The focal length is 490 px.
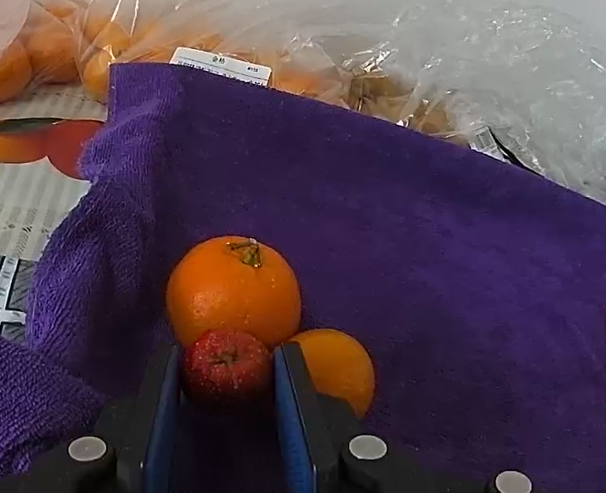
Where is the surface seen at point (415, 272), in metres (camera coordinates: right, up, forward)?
(0.052, -0.012, 0.219)

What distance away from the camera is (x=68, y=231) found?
12.4 centimetres

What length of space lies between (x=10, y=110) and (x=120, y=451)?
0.227 m

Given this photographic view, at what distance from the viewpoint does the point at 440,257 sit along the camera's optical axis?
0.770 feet

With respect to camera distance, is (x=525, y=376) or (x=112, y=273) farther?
(x=525, y=376)

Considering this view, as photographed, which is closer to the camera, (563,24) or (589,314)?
(589,314)

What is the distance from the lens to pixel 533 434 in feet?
0.566

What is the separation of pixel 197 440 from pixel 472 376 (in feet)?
0.373

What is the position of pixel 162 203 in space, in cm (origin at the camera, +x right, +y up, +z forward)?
(-5.0, 1.5, 16.9)

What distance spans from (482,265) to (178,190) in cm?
15.7

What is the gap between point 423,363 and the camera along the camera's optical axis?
0.595 ft

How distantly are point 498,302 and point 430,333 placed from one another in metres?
0.054

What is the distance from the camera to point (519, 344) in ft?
0.681

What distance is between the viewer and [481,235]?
26.2cm

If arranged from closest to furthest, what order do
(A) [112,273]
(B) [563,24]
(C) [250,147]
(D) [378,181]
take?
(A) [112,273]
(C) [250,147]
(D) [378,181]
(B) [563,24]

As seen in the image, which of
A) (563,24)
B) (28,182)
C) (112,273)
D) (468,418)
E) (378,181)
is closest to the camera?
(112,273)

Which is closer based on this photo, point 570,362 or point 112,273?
point 112,273

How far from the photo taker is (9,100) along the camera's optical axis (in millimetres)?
231

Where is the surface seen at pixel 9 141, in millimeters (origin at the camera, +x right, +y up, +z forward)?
(-143, 52, 203)

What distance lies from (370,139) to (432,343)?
111mm

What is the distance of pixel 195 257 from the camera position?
0.142 m

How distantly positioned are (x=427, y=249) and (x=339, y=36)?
0.158 m

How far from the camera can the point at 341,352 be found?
13.7cm
